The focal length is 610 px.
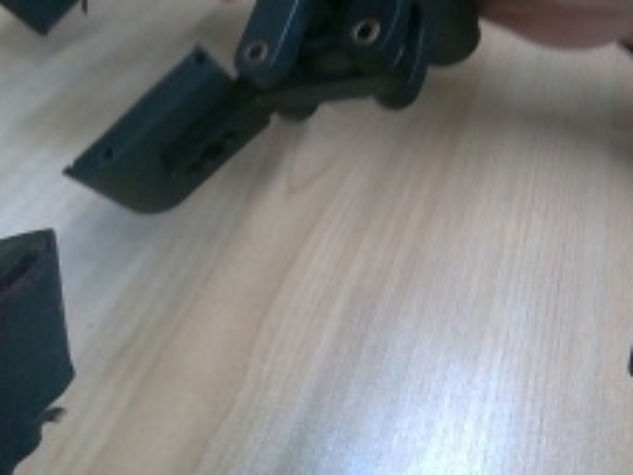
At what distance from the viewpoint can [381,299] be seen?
18.6 centimetres

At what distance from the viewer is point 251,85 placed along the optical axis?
0.408ft

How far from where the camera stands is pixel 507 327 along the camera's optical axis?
0.633ft

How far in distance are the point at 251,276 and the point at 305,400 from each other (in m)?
0.039

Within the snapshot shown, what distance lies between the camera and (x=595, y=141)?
26.2 centimetres

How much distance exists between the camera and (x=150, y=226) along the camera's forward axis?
0.179 meters

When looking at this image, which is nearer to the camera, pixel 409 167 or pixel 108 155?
pixel 108 155

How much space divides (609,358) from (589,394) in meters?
0.018

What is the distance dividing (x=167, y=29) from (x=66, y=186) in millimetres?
86

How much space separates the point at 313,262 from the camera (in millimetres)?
187

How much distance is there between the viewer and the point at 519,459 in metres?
0.167

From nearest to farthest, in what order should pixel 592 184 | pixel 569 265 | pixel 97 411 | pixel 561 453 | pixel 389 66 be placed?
1. pixel 389 66
2. pixel 97 411
3. pixel 561 453
4. pixel 569 265
5. pixel 592 184

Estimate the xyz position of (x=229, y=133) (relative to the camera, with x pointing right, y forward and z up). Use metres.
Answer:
(-0.019, 0.129, 0.022)

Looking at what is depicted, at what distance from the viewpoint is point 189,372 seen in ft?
0.512

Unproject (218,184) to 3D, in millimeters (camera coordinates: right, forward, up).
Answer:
(-32, 195, 17)

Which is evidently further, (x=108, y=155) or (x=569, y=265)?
(x=569, y=265)

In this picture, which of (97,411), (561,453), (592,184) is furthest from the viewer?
(592,184)

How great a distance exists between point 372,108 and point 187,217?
9.2 centimetres

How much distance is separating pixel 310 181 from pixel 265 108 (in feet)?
0.262

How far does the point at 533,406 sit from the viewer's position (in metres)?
0.178

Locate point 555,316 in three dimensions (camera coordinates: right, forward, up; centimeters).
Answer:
(7.8, 20.1, -2.6)

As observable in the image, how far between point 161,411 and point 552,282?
0.135m

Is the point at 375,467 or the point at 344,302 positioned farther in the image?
the point at 344,302
